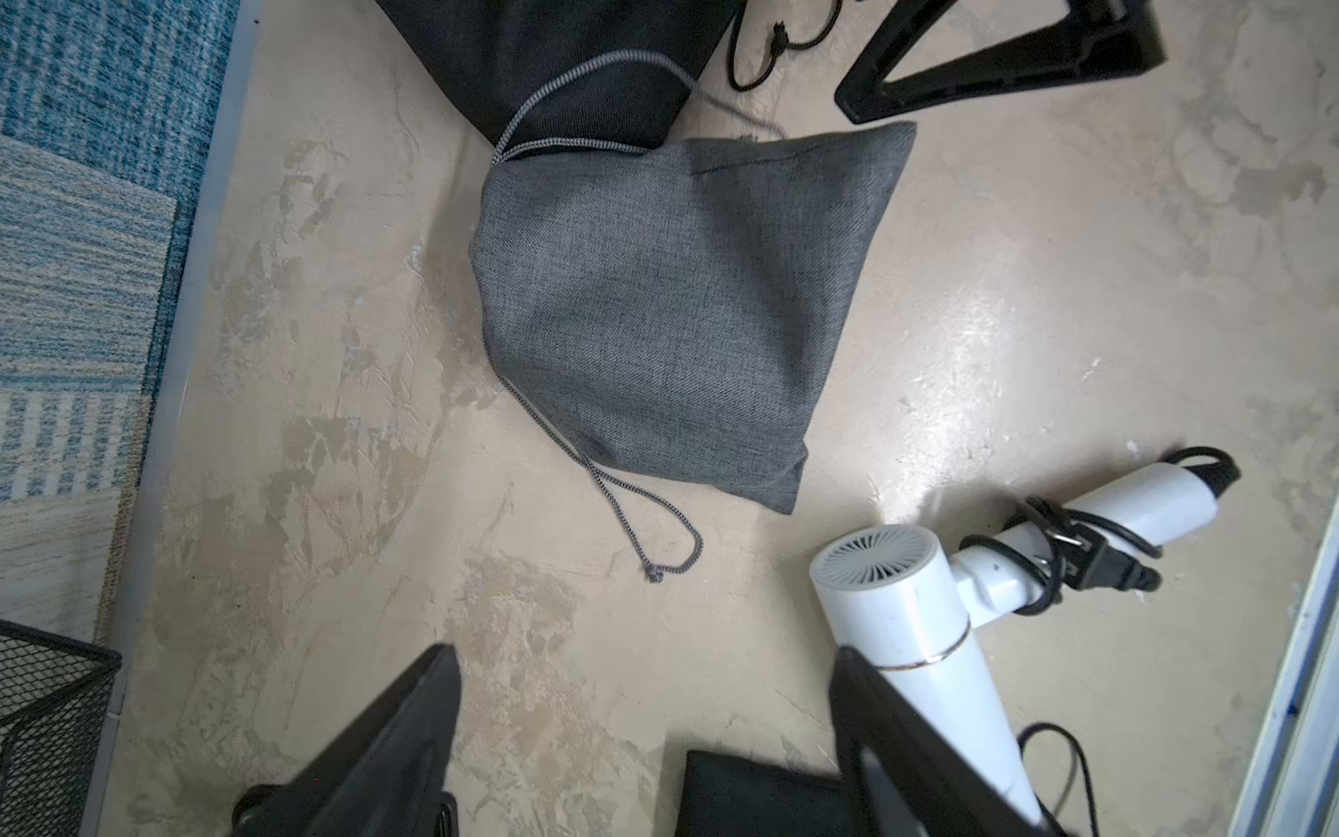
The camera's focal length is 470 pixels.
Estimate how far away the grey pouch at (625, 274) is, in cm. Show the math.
Actual size ≈ 17.7 cm
Edges: (475, 234), (840, 333)
Apparent size = √((840 - 475)² + (333 - 234)²) = 378 px
Depth = focal length · actual size / apparent size = 470 · 17.7 / 378 = 22.0 cm
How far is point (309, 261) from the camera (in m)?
0.313
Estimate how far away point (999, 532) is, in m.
0.281
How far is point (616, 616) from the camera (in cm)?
30.1
